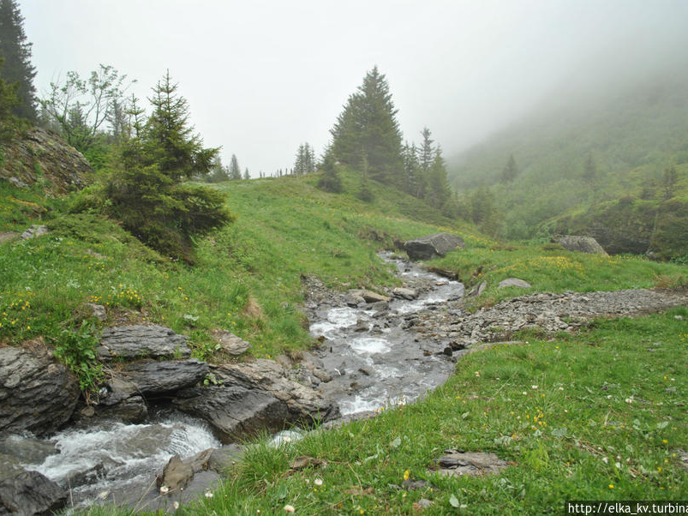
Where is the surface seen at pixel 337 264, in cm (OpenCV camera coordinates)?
(-51, 42, 2205)

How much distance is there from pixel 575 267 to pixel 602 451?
19081 mm

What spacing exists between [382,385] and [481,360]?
3034 mm

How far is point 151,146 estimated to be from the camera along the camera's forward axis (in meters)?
11.7

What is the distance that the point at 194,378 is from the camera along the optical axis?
24.6 feet

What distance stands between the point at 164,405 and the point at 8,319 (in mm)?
3557

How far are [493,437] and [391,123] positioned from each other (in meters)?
66.3

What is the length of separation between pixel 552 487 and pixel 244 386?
6365 mm

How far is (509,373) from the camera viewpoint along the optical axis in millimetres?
8446

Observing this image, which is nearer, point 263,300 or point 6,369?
point 6,369

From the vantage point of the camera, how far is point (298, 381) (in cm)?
933

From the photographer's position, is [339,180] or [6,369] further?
[339,180]

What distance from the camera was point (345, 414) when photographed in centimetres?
840

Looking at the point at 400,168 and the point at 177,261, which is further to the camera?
the point at 400,168

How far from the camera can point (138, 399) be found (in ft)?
22.3

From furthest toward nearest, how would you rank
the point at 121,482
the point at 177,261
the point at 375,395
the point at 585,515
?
the point at 177,261 → the point at 375,395 → the point at 121,482 → the point at 585,515

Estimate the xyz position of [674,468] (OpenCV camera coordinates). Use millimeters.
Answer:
(3976, 2534, 4128)

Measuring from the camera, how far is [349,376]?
10.4m

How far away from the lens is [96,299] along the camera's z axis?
781 centimetres

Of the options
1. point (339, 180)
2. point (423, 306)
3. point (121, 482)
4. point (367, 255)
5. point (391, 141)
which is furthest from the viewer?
point (391, 141)

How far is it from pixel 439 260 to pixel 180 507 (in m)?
27.7

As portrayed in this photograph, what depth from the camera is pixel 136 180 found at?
11571 millimetres

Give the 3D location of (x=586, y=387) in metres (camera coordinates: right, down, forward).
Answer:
(5.31, 2.85, 7.43)
